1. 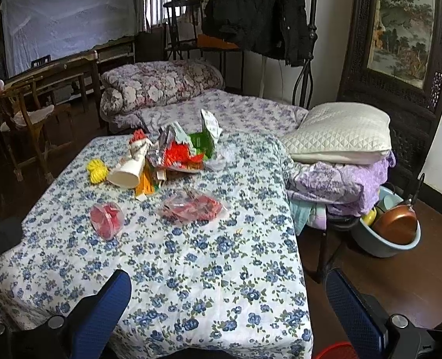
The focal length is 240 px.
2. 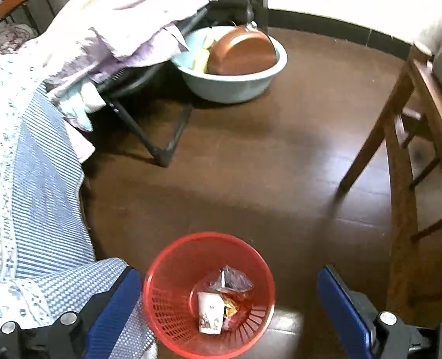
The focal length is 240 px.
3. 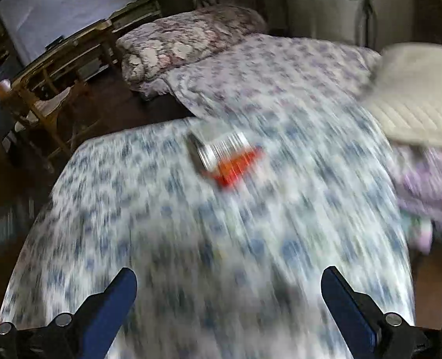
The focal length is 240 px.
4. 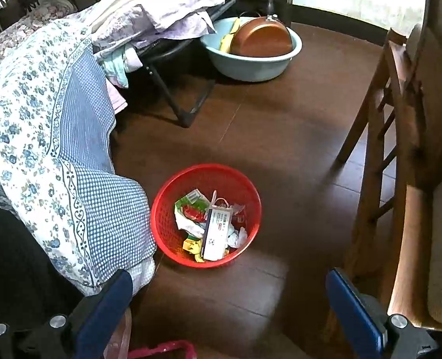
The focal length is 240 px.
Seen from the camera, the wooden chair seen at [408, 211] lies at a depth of 15.9 cm.
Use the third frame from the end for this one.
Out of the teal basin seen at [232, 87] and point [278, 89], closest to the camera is the teal basin seen at [232, 87].
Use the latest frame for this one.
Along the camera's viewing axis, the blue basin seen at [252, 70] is 80.5 cm out.
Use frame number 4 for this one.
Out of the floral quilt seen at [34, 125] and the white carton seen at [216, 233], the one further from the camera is the white carton.
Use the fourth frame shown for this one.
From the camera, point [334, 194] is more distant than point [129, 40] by 10.7 cm.
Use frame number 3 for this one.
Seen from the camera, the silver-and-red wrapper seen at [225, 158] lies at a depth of 23.2 cm.
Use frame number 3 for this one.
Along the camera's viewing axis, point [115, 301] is 8.4 cm out.
